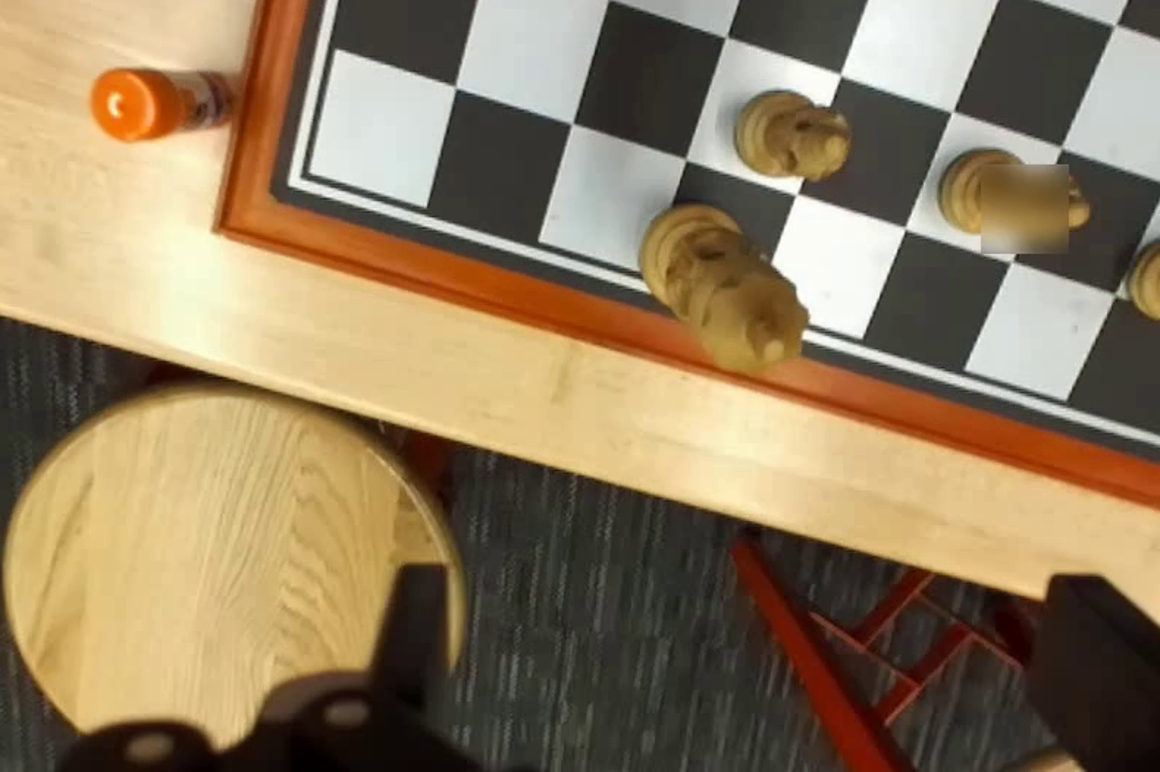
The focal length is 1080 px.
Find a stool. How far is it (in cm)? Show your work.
Position in the image: (226, 549)
Edges: (5, 610), (441, 509)
Span in the image = √((441 - 5)² + (610 - 509)²) = 448 px
Real span ≈ 32.6 cm
Distance = focal length · real span / span in the image = 1080 · 32.6 / 448 = 78.6 cm
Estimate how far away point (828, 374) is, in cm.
39.4
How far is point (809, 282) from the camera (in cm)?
37.2
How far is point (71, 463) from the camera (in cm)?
73.6
